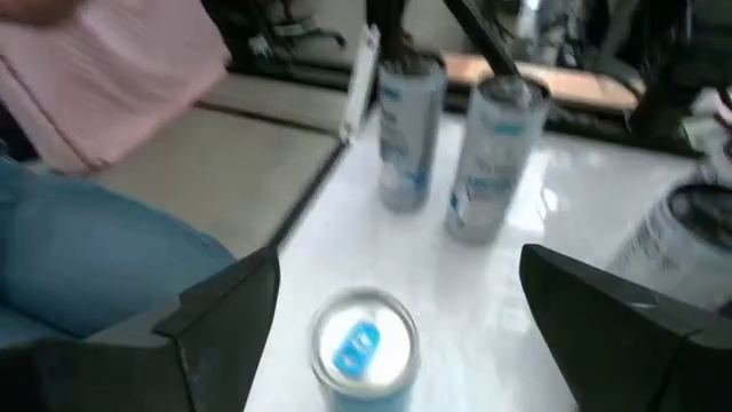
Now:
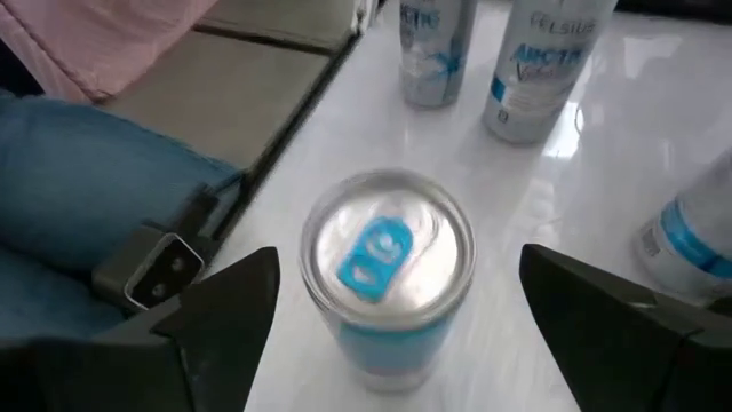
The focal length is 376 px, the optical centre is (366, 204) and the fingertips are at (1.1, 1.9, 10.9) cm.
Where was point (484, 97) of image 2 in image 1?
[445, 205]
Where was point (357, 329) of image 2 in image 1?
[345, 397]
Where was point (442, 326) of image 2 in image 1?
[402, 397]
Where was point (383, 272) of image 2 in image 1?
[363, 359]
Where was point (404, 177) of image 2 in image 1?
[376, 294]
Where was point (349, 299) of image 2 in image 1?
[340, 377]
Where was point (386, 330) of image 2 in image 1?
[364, 397]
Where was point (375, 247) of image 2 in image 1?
[357, 342]
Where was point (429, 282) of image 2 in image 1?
[391, 366]
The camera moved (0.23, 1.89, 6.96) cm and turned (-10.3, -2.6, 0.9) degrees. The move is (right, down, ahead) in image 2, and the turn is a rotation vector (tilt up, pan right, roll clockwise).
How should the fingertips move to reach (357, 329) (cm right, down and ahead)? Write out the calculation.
Same point in image 1: (345, 397)
Lens distortion: small, but the shift is too small to rely on once the turn is undone
Depth ≈ 9.9 cm
Right of the camera = (x - centre x) * depth / focal length = (357 - 366) * 9.9 / 376 = -0.2 cm
Down from the camera = (y - centre y) * depth / focal length = (329 - 204) * 9.9 / 376 = 3.3 cm
Offset = (right, down, depth) - fingertips = (-0.2, 3.3, 9.9) - (1.1, 1.9, 10.9) = (-1.3, 1.4, -1.0) cm
Is that point where the fingertips would close? yes
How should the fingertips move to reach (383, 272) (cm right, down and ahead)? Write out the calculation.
Same point in image 1: (363, 359)
Lens distortion: small, but the shift is too small to rely on once the turn is undone
Depth ≈ 10.3 cm
Right of the camera = (x - centre x) * depth / focal length = (383 - 366) * 10.3 / 376 = 0.5 cm
Down from the camera = (y - centre y) * depth / focal length = (272 - 204) * 10.3 / 376 = 1.9 cm
Offset = (right, down, depth) - fingertips = (0.5, 1.9, 10.3) - (1.1, 1.9, 10.9) = (-0.6, 0.0, -0.6) cm
Is that point where the fingertips would close? yes
